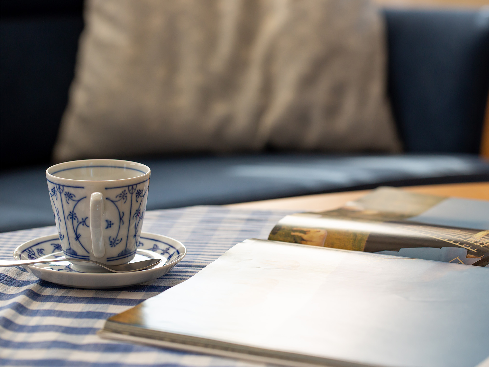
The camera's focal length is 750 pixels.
(1) Tell me how far into the scene the white saucer sits, measured from the camera.
Solution: Around 56.0 centimeters.
(2) Estimate the actual length of the white saucer.
Solution: It's 13.8 centimeters long.
(3) Not the length, the width: how wide is the white teacup?
Solution: That'd be about 8.7 centimeters.
